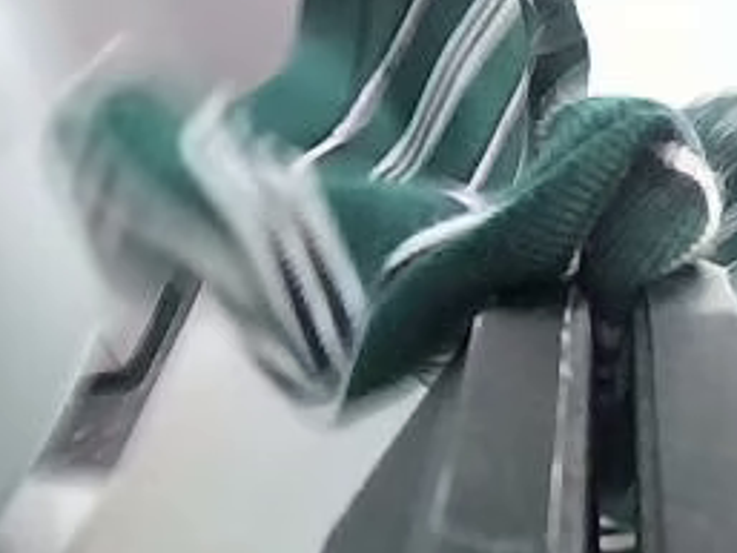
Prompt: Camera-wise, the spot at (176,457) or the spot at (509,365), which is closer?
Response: spot at (509,365)

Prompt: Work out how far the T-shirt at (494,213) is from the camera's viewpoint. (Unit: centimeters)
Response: 8.0

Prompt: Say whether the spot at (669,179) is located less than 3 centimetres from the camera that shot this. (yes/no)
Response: no

